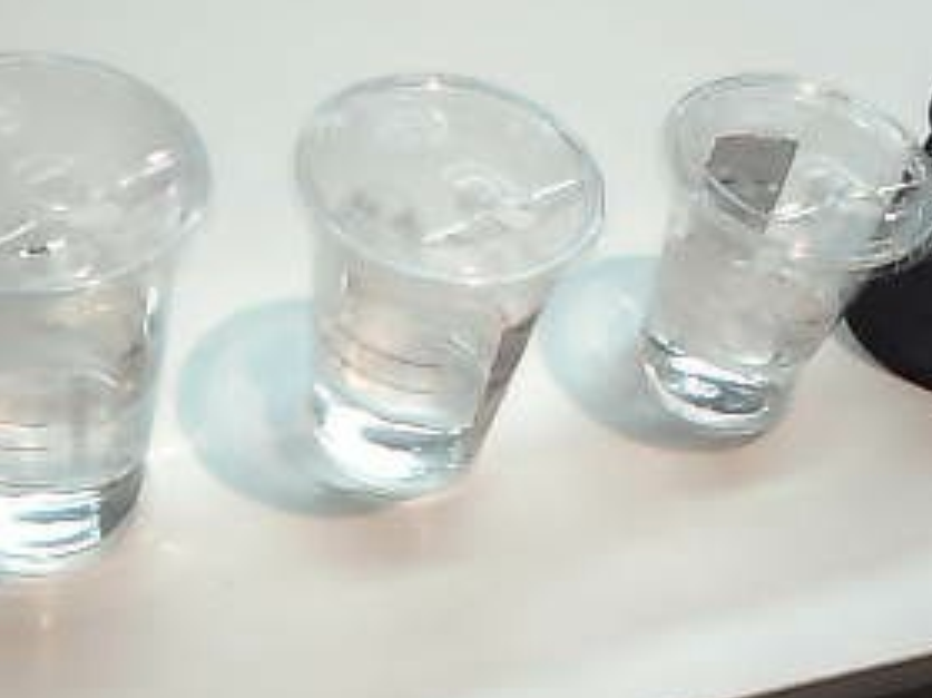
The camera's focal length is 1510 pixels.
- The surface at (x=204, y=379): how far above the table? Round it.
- 0 cm
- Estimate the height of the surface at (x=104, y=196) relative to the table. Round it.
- 14 cm
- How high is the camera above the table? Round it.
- 42 cm
